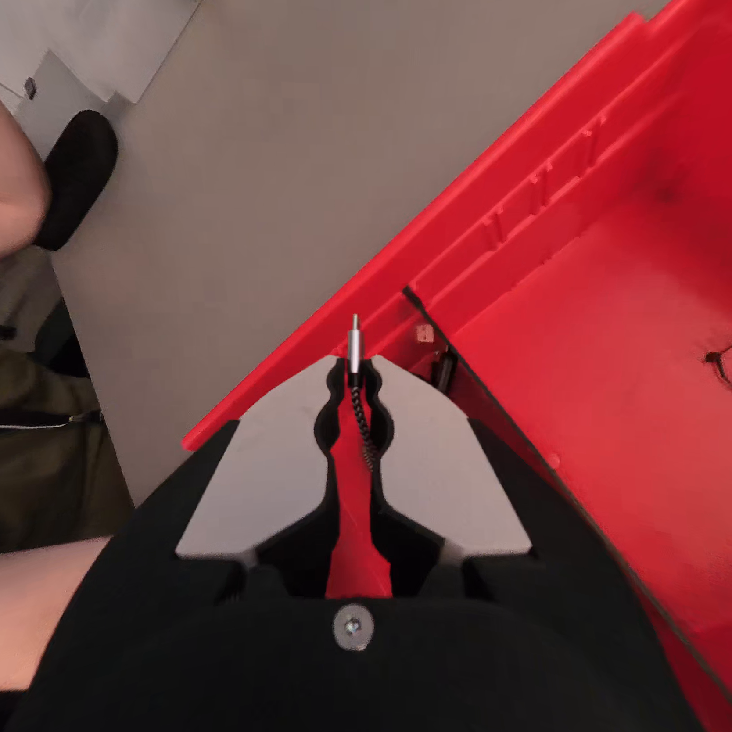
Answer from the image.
The distance from the surface at <671, 252> to the surface at <141, 403> is 44 cm.
From where the picture was taken, the surface at <131, 128> is about 44 cm away.
The surface at <141, 403> lies at roughly 36 cm from the camera.
Checking the surface at <535, 485> against the surface at <11, 299>, the one with less depth is the surface at <535, 485>.
How much farther the surface at <53, 42> is than the surface at <366, 199> from the camera: 10 cm.
The camera is separated from the surface at <671, 252> by 19 cm.
The 3D distance between the surface at <366, 199> and the surface at <53, 42> comes to 40 cm.
